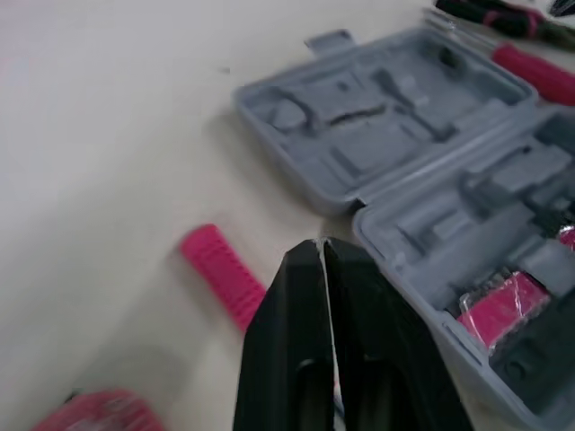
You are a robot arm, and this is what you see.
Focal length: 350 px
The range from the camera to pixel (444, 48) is 12.0 inches.
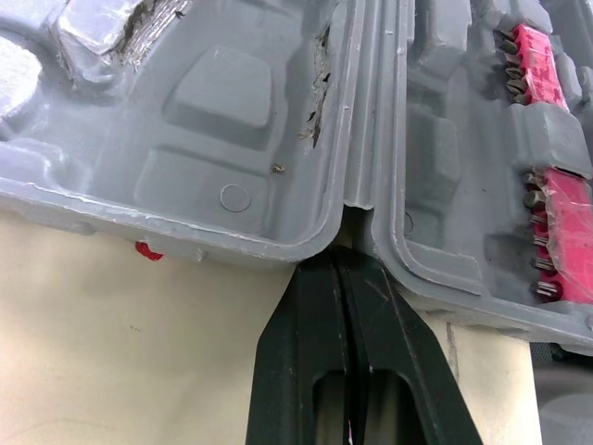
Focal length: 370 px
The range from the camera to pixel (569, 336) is 3.9 inches.
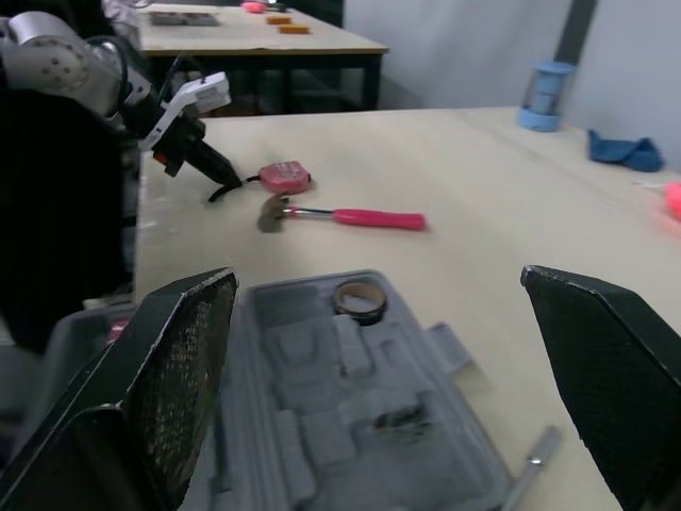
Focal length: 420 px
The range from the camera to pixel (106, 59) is 16.1 inches.
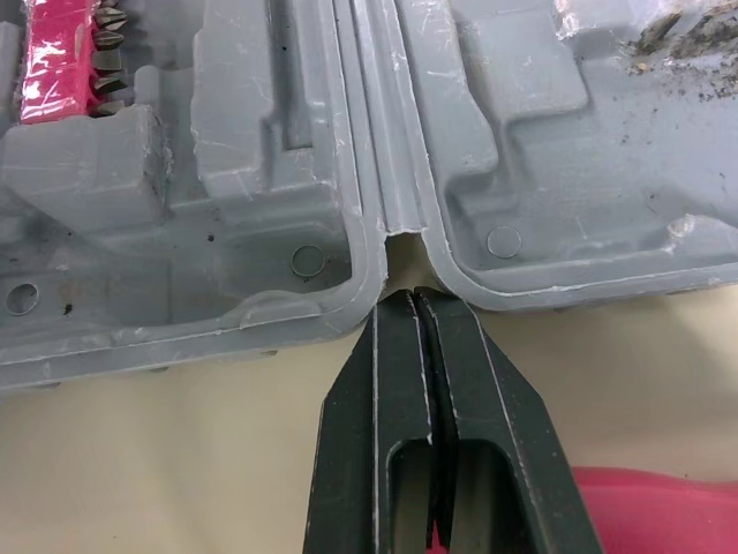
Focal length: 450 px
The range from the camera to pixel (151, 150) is 4.1 inches.
